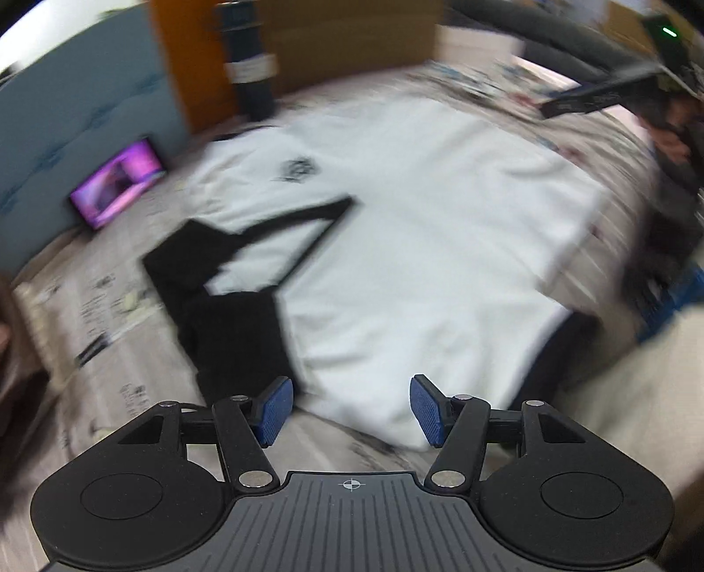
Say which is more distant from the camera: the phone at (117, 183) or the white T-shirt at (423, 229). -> The phone.
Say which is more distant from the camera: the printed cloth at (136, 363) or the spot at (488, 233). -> The spot at (488, 233).
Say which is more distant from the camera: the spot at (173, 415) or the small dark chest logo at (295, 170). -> The small dark chest logo at (295, 170).
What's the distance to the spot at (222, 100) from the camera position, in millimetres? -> Around 463 millimetres.
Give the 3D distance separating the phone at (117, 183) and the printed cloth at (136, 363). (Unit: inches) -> Around 11.4 inches.
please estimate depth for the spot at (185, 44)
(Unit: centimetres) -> Around 34.8 centimetres.
